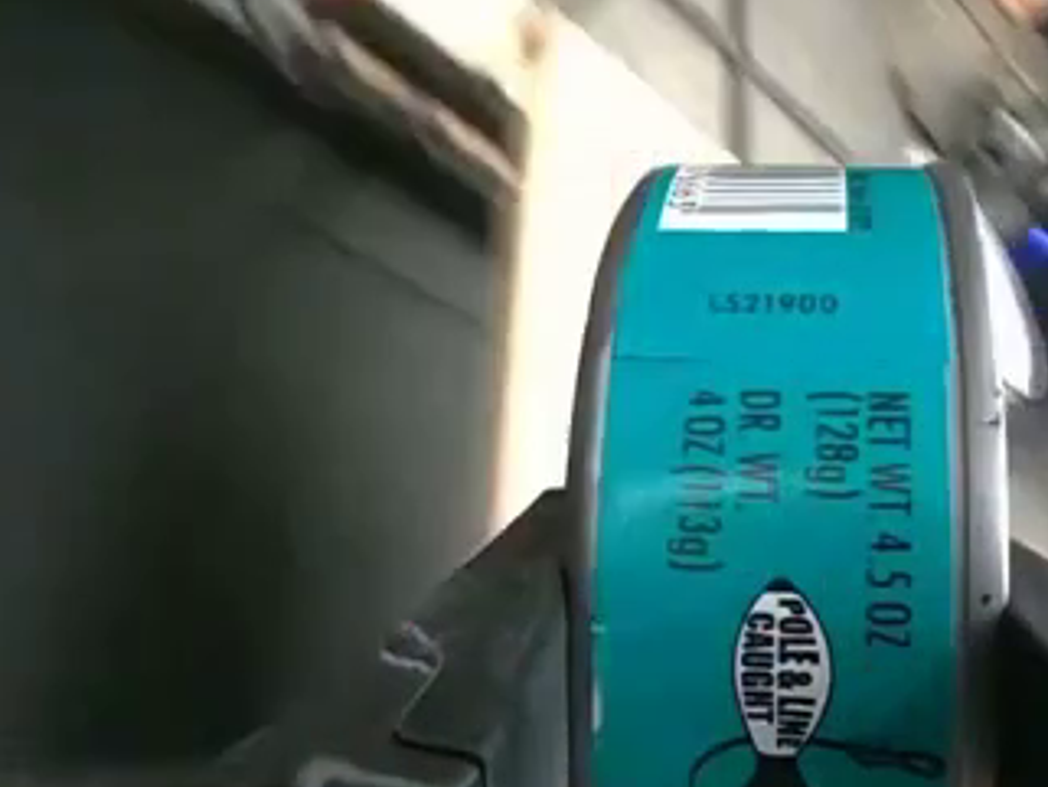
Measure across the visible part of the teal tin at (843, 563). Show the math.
True size ≈ 3.2 cm
Edge pixels: (572, 563), (1007, 563)
Size in pixels = 1007 − 572 = 435 px
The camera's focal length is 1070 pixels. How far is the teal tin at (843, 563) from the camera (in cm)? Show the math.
Depth = focal length × true size ÷ size in pixels = 1070 × 3.2 ÷ 435 = 7.9 cm
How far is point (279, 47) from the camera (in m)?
0.436
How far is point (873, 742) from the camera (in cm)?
7.9
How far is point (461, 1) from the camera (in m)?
0.561
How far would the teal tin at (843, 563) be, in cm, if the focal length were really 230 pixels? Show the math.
Depth = focal length × true size ÷ size in pixels = 230 × 3.2 ÷ 435 = 1.7 cm
